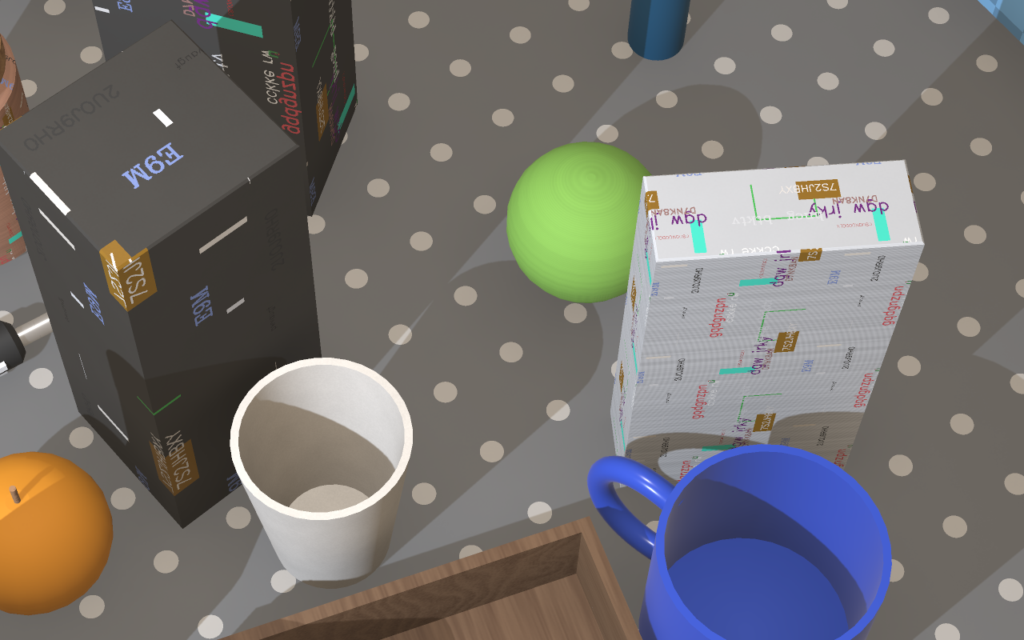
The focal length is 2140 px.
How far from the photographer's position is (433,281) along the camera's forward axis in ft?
2.98

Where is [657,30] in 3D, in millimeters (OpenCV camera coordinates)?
(65, -129, 953)

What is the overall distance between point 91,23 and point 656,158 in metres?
0.27

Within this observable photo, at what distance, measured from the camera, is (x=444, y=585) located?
0.80 meters

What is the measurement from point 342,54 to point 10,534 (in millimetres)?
249

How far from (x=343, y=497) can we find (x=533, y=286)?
127 millimetres

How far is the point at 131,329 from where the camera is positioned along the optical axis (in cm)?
71.2

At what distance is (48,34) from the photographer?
971 mm

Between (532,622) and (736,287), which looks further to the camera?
(532,622)

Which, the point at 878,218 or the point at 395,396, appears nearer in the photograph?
the point at 878,218

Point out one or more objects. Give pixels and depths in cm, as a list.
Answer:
- box (760, 310): 74.8 cm
- cup (324, 465): 84.4 cm

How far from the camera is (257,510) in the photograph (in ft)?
2.58

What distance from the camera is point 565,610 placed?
0.83 meters

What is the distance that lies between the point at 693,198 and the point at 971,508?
21.8 centimetres

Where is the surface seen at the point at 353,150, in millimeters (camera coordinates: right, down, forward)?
(-70, -75, 943)

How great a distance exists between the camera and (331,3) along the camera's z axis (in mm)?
860

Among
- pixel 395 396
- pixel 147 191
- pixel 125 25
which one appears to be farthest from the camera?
pixel 125 25

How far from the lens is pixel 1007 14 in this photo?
0.98m
